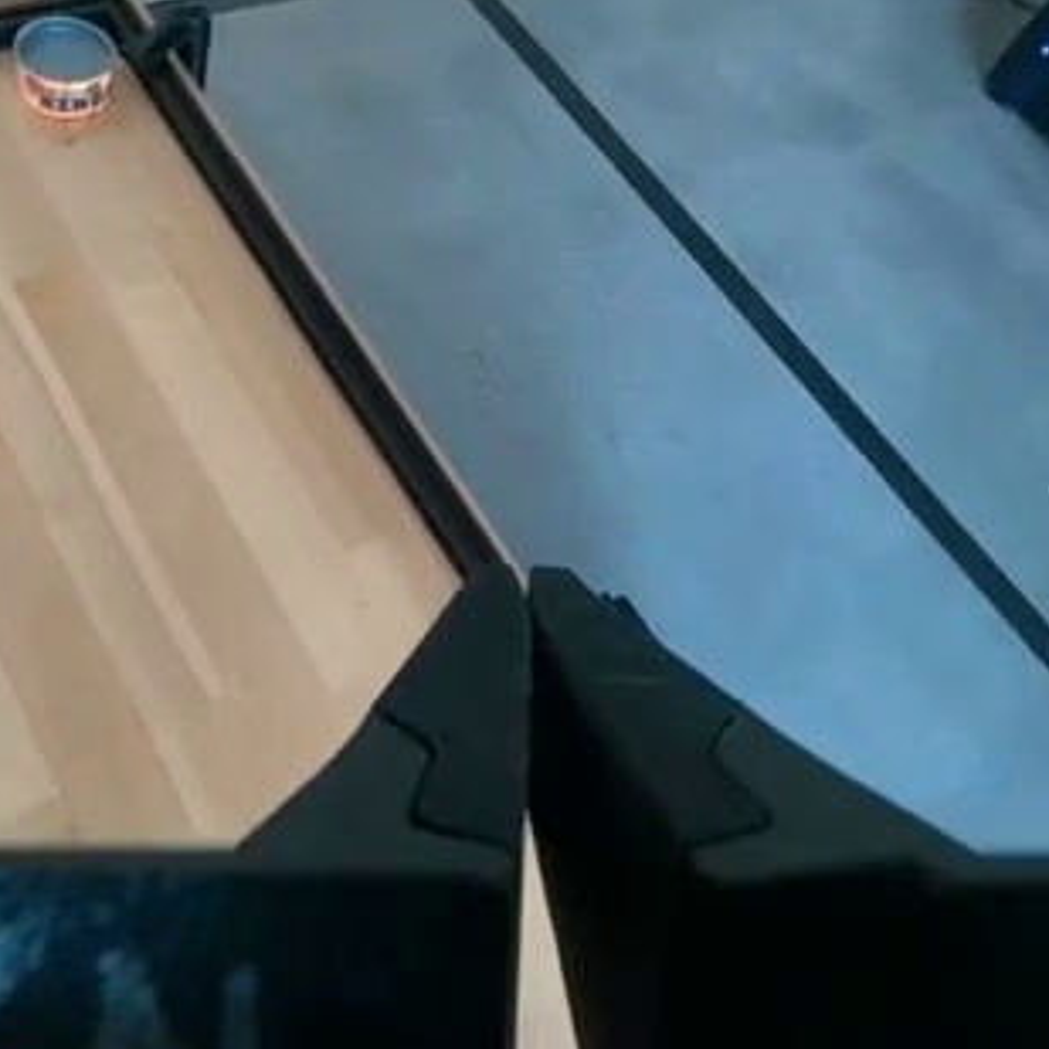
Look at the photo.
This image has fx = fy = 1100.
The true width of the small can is 0.065 metres.
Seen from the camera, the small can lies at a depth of 0.724 metres.
